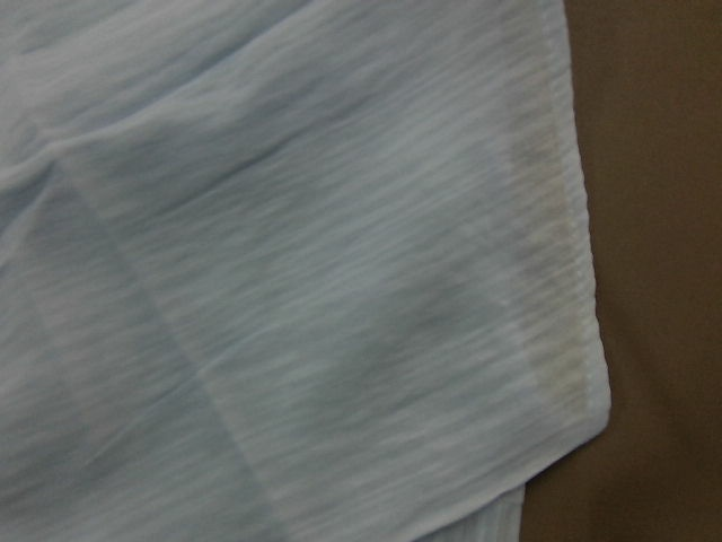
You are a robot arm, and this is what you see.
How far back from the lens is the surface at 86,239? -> 15.4 cm
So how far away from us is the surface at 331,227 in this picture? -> 15.6 cm
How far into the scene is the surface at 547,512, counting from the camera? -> 14.2 cm
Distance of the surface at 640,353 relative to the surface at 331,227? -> 9.5 cm
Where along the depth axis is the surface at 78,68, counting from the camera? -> 15.9 cm
